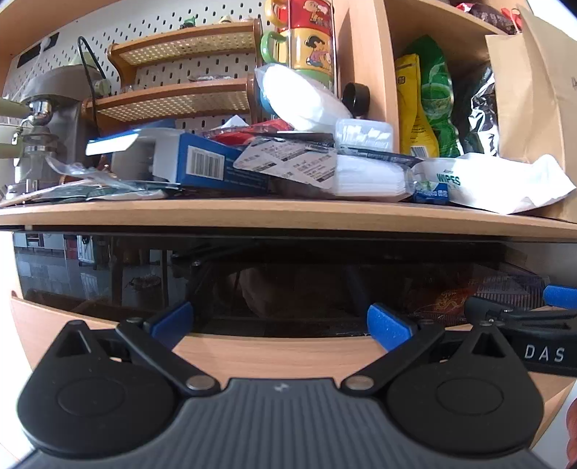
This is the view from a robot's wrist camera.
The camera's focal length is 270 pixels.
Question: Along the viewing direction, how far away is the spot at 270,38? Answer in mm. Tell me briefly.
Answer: The distance from the camera to the spot at 270,38 is 309mm.

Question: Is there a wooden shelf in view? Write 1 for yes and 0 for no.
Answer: 1

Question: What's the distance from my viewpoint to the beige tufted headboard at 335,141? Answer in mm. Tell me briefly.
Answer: This photo doesn't show any beige tufted headboard.

